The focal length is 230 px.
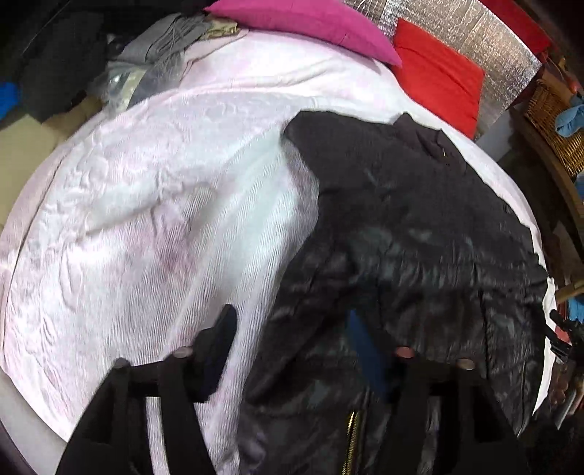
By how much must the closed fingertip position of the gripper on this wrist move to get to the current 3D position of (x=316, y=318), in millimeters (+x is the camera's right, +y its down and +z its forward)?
(18, 10, 16)

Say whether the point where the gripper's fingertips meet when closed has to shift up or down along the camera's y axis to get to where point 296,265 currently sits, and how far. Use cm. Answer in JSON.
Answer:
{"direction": "up", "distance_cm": 2.5}

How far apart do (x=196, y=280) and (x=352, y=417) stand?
149mm

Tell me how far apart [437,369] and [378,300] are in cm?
10.3

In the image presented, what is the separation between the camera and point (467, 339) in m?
0.17

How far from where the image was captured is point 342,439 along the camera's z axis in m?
0.11

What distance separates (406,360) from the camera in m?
0.07

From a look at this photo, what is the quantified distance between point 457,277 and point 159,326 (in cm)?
27.1

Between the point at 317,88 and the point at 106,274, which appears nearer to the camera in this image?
the point at 106,274

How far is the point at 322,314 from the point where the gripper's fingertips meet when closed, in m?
0.03

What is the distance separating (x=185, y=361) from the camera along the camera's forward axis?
2.68 inches

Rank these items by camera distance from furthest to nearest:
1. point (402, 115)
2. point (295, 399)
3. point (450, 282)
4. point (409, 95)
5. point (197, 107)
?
point (409, 95) > point (402, 115) > point (197, 107) > point (450, 282) > point (295, 399)

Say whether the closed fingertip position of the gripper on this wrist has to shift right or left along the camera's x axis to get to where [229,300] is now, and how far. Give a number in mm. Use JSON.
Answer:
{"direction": "left", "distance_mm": 44}

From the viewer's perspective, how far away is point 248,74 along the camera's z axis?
33.3cm

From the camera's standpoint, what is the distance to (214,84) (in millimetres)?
311

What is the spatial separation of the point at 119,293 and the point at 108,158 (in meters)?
0.19

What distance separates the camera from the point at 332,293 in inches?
6.15

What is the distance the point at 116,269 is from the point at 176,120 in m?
0.22

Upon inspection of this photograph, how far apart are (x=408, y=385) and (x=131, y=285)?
0.635 feet

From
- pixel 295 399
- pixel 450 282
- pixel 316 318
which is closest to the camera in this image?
pixel 295 399

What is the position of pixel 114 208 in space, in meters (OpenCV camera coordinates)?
(-0.185, -0.044, 0.180)

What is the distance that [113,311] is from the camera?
5.53 inches

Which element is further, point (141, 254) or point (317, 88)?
point (317, 88)

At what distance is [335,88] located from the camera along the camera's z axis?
353 millimetres

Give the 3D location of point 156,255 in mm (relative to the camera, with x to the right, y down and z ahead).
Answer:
(-109, 4, 161)

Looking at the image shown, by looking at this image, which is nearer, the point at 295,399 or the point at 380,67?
the point at 295,399

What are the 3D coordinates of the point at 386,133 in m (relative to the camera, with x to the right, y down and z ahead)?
(0.151, -0.184, 0.293)
